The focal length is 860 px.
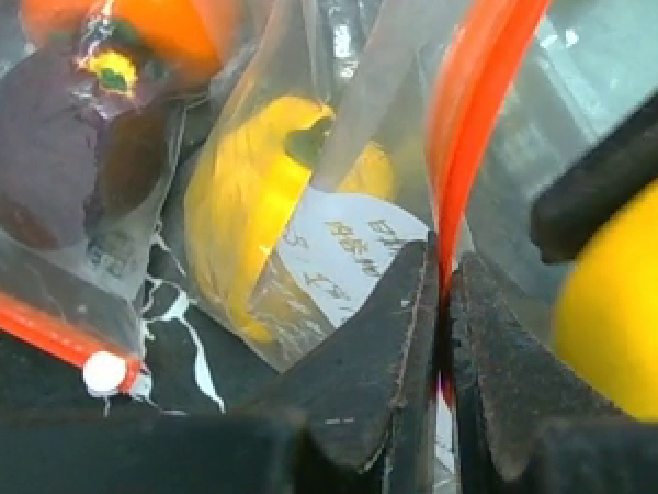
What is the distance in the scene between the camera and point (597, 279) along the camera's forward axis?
125mm

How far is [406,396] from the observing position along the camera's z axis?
0.086 meters

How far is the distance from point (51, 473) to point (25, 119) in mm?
317

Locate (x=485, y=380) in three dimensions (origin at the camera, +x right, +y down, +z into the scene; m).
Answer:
(0.016, 0.014, 0.088)

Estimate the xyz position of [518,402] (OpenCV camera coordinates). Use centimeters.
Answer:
(1.8, 1.5, 8.1)

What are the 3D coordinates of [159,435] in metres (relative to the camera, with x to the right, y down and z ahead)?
(-0.006, 0.007, 0.035)

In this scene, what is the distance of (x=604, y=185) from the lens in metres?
0.135

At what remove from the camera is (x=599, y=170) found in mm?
135

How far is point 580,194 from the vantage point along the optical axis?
5.41 inches

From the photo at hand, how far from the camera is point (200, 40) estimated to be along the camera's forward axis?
351 mm

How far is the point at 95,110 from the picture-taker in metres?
0.329

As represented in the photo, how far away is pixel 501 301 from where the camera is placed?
11.3 cm

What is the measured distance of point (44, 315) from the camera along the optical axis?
1.221 ft
